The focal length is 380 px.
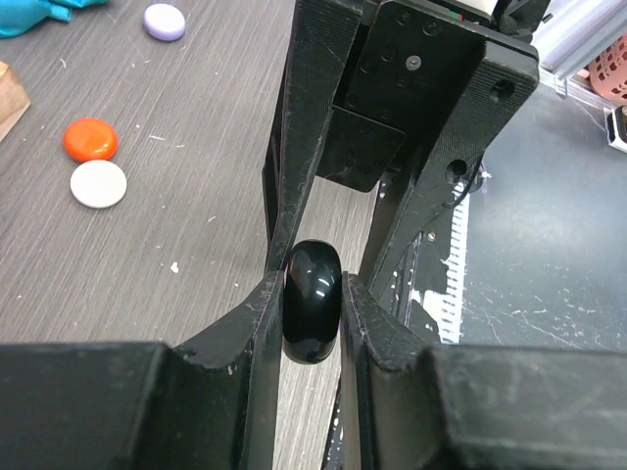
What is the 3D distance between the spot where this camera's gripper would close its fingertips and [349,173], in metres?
0.076

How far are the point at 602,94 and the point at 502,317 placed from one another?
534mm

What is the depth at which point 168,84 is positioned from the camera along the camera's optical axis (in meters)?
0.456

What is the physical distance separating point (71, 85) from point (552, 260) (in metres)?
0.639

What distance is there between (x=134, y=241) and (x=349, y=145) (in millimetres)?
277

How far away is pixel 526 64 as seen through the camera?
0.129 metres

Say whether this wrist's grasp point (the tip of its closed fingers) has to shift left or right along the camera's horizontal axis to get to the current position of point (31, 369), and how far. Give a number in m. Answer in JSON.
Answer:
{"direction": "left", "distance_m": 0.022}

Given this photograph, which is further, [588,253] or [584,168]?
[584,168]

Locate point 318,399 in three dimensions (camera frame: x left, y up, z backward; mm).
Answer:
(-5, -159, -373)

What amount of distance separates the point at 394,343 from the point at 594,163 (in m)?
0.729

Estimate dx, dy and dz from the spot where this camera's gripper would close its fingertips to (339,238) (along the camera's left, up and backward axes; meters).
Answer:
(-0.032, 0.015, -0.297)

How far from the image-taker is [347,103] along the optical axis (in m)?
0.167

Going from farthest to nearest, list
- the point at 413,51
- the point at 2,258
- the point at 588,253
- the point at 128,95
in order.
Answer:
1. the point at 588,253
2. the point at 128,95
3. the point at 2,258
4. the point at 413,51

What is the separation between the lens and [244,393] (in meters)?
0.069

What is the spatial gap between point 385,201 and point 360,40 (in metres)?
0.072

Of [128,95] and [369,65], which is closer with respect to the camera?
[369,65]

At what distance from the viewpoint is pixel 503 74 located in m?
0.128

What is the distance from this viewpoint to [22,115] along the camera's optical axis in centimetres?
39.1

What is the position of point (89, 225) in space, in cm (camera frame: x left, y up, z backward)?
(21.9, 1.1, -37.1)

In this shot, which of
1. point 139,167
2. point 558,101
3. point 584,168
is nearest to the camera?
point 139,167

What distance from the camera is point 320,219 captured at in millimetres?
448

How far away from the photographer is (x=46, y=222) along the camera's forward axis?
0.361 m

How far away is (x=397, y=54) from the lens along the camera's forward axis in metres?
0.143

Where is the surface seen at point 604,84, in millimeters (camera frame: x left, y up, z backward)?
(-534, 279, -696)

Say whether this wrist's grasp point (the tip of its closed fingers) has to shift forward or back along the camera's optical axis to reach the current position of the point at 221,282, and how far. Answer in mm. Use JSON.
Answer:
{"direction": "forward", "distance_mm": 239}

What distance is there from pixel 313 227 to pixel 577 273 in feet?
1.256

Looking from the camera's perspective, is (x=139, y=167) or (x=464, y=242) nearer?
(x=139, y=167)
